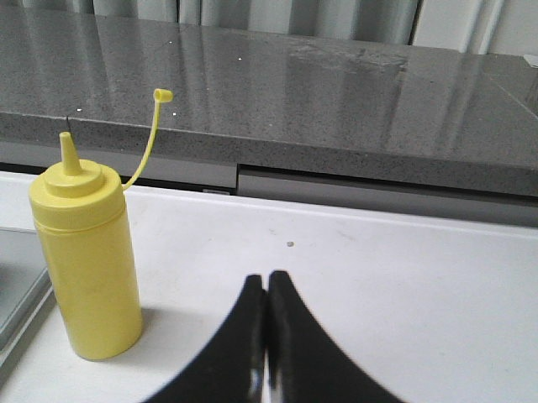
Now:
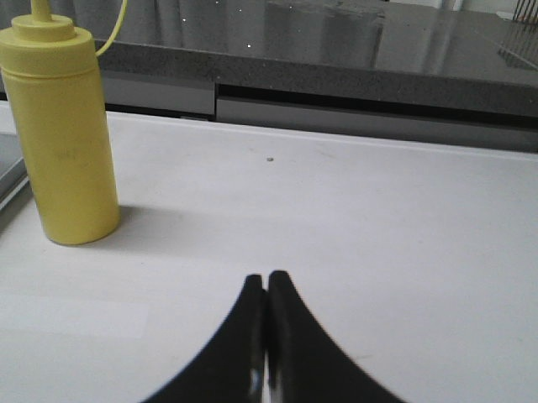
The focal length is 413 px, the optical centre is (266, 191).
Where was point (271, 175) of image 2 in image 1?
[291, 264]
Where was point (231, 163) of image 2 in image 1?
[252, 249]
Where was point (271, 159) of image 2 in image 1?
[292, 243]
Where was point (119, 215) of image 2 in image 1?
[142, 324]
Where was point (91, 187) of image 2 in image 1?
[116, 312]
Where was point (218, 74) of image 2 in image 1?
[240, 155]
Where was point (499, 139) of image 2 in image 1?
[525, 217]
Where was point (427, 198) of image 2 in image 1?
[449, 294]
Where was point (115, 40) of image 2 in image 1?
[141, 123]
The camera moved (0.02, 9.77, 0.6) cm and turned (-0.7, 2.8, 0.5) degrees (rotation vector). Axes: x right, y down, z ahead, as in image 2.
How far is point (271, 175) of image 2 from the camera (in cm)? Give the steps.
Match in image 1: (291, 264)
Lens distortion: small
Without the rotation = (291, 264) rotated by (0.7, -2.8, -0.5) degrees = (271, 259)
Disparity in y = 259 - 175 = 84 px
Pixels from centre = 259 - 191 = 68 px
Depth = (focal length × move down - pixels from centre × move ahead) / disparity = (413 × 9.77 - 68 × 0.6) / 84 = (4035.01 - 40.8) / 84 = 3994.21 / 84 = 47.6 cm
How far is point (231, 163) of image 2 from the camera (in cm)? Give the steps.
Match in image 1: (252, 249)
Lens distortion: small
Without the rotation = (252, 249) rotated by (0.7, -2.8, -0.5) degrees = (232, 244)
Disparity in y = 244 - 163 = 81 px
Pixels from centre = 244 - 191 = 53 px
Depth = (focal length × move down - pixels from centre × move ahead) / disparity = (413 × 9.77 - 53 × 0.6) / 81 = (4035.01 - 31.8) / 81 = 4003.21 / 81 = 49.4 cm
